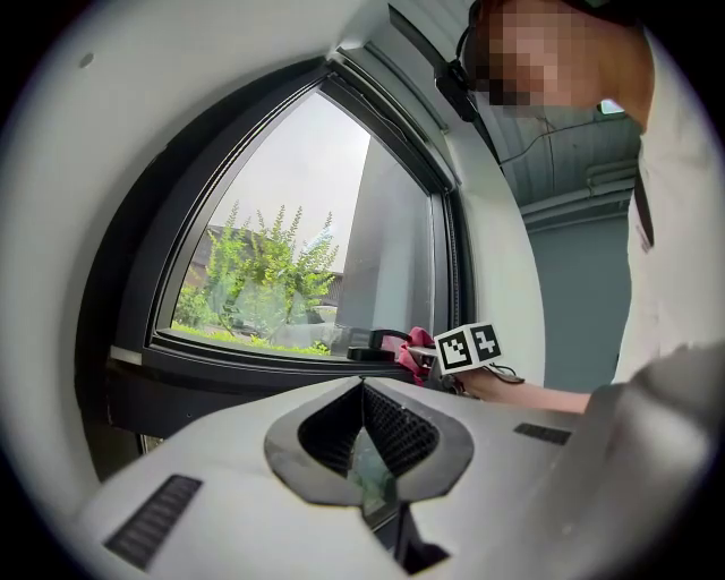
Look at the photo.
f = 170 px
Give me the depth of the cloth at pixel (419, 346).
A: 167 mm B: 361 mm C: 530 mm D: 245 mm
B
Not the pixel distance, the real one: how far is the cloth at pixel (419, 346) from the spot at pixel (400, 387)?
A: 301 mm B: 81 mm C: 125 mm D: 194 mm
A
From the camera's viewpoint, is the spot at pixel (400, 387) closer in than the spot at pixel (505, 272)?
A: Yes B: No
A
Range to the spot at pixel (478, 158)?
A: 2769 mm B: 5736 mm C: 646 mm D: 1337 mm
C
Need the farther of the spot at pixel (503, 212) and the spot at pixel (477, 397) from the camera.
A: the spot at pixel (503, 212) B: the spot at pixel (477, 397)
A
